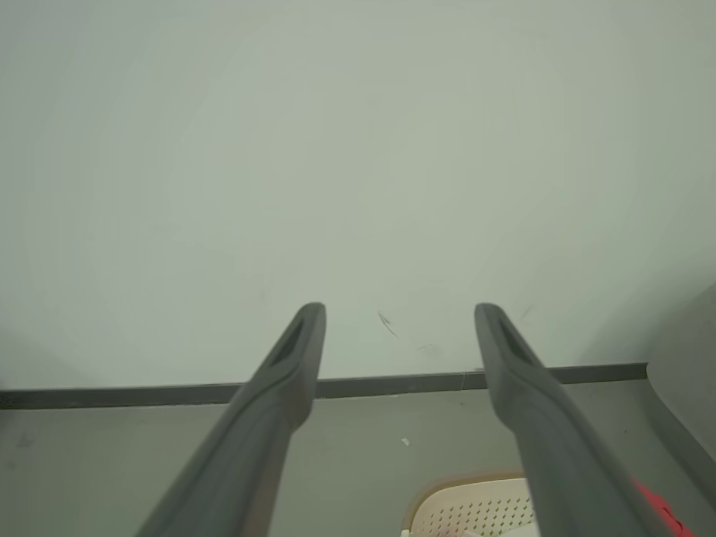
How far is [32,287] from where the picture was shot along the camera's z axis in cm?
62.7

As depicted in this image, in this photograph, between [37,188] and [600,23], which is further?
[37,188]

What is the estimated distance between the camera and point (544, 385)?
0.075 meters

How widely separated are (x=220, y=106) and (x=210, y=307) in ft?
1.033

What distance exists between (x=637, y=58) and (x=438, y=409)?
64.1 cm

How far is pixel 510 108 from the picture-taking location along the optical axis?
0.482 m

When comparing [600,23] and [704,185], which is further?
[704,185]

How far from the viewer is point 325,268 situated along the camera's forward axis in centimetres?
61.0

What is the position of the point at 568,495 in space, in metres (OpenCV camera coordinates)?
(0.034, 0.037, 0.058)

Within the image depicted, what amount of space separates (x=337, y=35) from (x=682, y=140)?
0.509m

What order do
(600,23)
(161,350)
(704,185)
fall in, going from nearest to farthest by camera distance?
(600,23) → (704,185) → (161,350)

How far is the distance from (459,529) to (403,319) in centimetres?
31.5

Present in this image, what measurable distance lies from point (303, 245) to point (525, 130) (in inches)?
14.14

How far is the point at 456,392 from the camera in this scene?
2.421 feet

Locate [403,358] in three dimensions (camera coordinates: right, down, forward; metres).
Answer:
(0.084, 0.167, 0.708)

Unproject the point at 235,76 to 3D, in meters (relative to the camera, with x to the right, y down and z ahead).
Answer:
(-0.148, -0.233, 0.475)

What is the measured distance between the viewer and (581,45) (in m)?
0.440

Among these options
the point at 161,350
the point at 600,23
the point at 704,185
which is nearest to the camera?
the point at 600,23

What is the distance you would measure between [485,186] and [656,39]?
11.29 inches

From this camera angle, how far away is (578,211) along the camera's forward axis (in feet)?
1.820

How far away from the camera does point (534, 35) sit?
439 mm

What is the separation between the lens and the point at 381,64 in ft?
1.519
